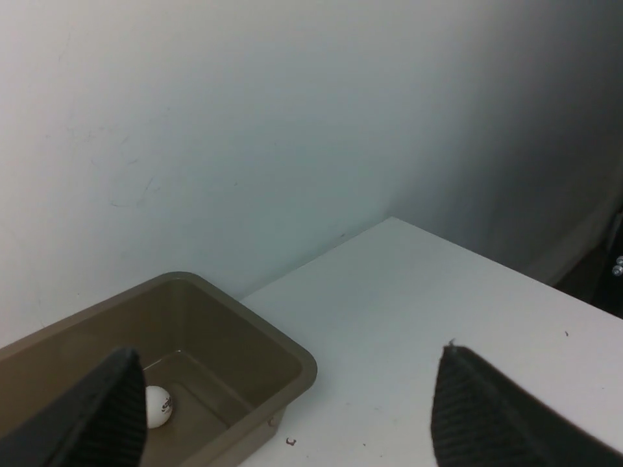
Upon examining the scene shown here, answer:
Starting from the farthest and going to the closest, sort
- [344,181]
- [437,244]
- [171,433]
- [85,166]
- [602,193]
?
[602,193]
[437,244]
[344,181]
[171,433]
[85,166]

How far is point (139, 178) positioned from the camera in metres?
0.581

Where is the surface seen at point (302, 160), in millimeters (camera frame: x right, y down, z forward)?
(-12, -95, 765)

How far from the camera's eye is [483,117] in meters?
1.114

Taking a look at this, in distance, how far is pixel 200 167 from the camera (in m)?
0.638

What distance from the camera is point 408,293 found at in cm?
81.3

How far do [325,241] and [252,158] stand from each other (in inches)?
9.21

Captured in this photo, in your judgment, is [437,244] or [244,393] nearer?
[244,393]

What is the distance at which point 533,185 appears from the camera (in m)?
1.488

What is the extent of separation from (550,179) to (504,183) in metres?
0.302

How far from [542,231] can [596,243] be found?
0.740 meters

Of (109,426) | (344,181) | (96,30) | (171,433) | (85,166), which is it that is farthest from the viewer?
(344,181)

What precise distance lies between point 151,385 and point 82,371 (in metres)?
0.078

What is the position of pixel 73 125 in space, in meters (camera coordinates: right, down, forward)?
(-0.209, -0.095, 0.505)

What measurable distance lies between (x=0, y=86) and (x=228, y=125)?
0.247 m

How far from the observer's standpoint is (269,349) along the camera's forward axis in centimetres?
58.2

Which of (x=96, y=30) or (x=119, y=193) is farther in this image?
(x=119, y=193)

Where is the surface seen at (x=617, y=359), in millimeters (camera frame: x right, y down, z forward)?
(367, 151, 728)

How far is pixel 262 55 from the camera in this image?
639mm

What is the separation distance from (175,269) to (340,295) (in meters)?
0.238

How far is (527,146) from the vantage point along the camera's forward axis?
134.5cm

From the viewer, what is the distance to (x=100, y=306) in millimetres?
597

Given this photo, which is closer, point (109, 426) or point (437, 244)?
point (109, 426)
